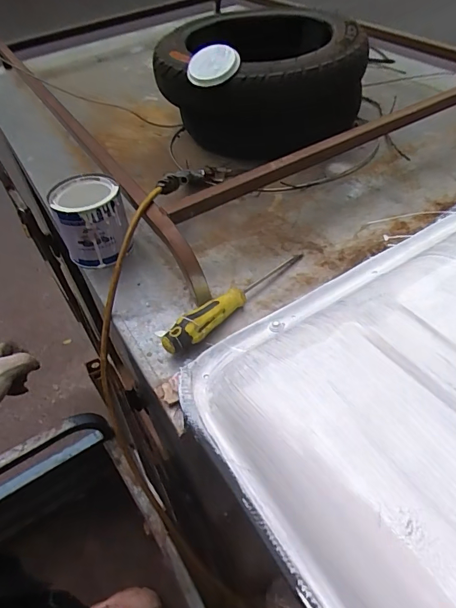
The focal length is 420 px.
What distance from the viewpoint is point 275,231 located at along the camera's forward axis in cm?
59.8

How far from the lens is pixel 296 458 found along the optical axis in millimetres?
337

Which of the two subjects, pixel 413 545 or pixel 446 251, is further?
pixel 446 251

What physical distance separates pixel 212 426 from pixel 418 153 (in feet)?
1.921

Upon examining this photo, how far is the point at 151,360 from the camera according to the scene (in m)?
0.458

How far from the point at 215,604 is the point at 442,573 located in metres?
1.056

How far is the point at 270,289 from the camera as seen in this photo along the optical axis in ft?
1.707

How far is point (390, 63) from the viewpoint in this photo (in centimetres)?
94.7

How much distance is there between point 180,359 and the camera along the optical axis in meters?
0.456

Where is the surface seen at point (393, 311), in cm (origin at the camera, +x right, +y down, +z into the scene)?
(15.7, 0.7, 39.7)

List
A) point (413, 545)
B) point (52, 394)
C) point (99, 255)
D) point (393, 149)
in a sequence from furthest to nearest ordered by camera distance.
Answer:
point (52, 394)
point (393, 149)
point (99, 255)
point (413, 545)

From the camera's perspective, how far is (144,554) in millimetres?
1294

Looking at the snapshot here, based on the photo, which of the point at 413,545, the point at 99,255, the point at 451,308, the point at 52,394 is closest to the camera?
the point at 413,545

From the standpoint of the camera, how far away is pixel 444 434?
31.3 cm

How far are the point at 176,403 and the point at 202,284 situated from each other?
145mm

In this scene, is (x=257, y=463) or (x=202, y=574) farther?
(x=202, y=574)

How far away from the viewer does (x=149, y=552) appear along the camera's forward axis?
1300mm

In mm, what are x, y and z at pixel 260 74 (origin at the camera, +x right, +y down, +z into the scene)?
(46, -326, 597)

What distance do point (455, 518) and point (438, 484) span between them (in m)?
0.023

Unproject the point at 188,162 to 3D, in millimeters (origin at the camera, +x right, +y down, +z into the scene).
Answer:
(-69, -247, 731)

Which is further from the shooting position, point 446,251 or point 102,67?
point 102,67

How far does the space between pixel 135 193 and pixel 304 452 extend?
0.377m

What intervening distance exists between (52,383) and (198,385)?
1.922 m
